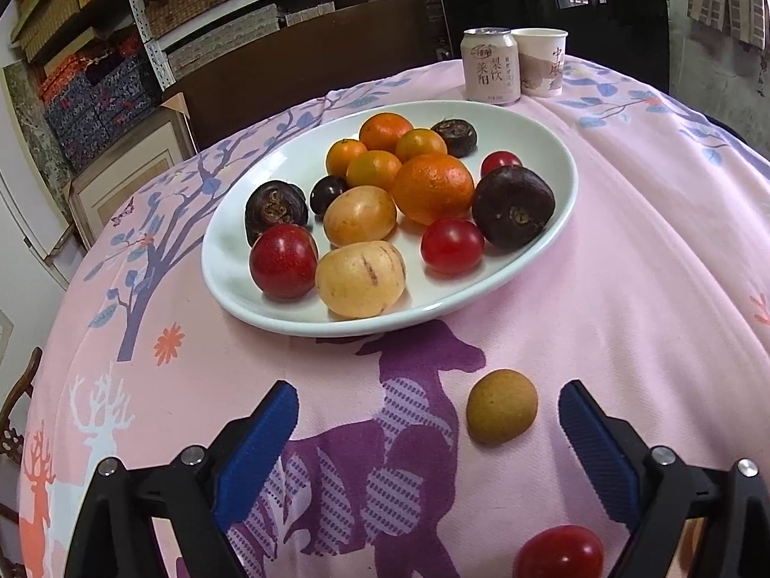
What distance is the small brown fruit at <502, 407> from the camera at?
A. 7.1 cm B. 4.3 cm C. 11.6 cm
C
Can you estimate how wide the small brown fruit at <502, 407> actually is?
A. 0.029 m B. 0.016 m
A
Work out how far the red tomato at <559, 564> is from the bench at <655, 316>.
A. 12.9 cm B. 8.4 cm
A
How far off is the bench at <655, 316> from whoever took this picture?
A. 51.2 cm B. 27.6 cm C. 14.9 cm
C
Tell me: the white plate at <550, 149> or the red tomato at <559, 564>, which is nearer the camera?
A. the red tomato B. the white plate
A
